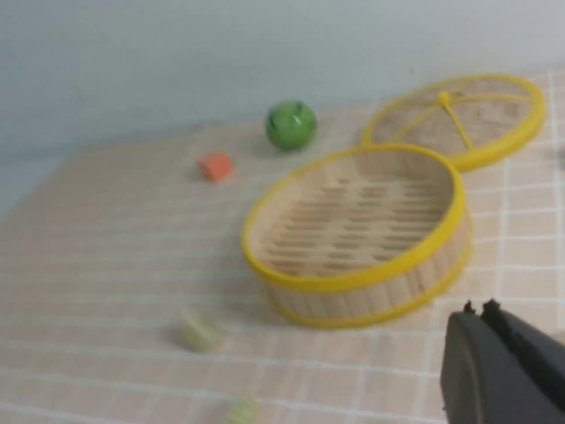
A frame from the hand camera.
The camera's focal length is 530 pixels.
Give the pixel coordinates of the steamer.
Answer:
364,294
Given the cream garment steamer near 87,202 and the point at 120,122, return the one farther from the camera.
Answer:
I can't tell, because I don't see any cream garment steamer.
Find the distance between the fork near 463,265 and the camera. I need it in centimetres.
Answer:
I don't see any fork in this image.
